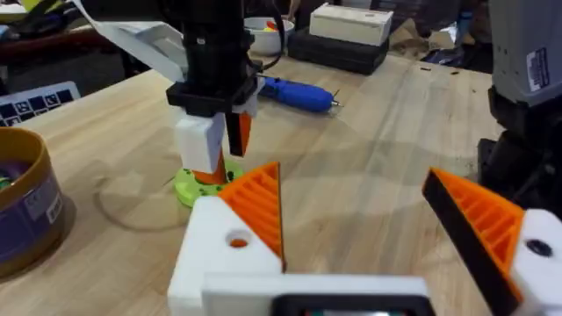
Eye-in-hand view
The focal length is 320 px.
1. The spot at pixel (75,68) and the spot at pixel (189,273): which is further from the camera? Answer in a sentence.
Of the pair the spot at pixel (75,68) and the spot at pixel (189,273), the one farther out is the spot at pixel (75,68).
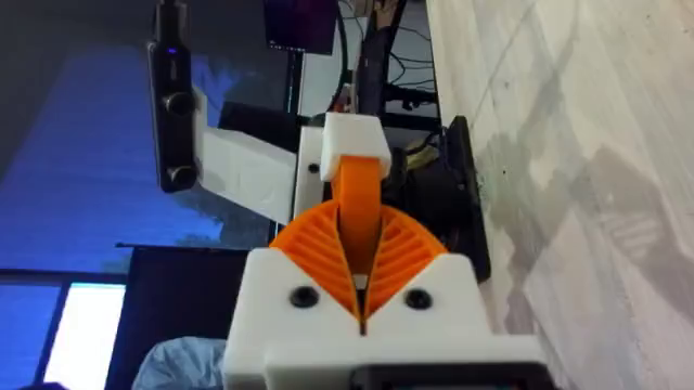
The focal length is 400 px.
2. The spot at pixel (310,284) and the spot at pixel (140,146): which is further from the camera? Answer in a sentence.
Of the pair the spot at pixel (310,284) and the spot at pixel (140,146), the one farther out is the spot at pixel (140,146).
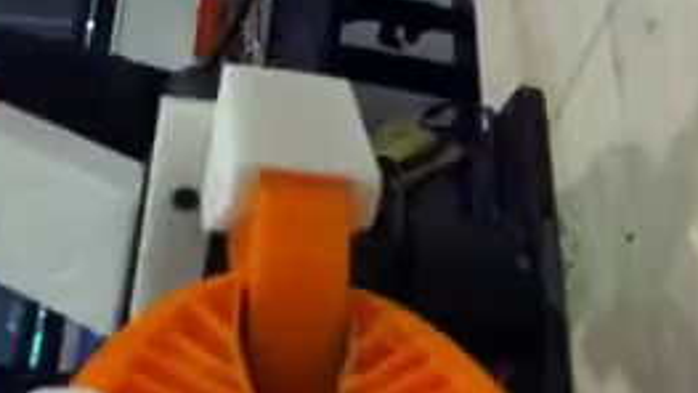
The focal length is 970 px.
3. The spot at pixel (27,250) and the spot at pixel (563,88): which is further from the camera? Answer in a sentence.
Of the pair the spot at pixel (27,250) and the spot at pixel (563,88), the one farther out is the spot at pixel (563,88).
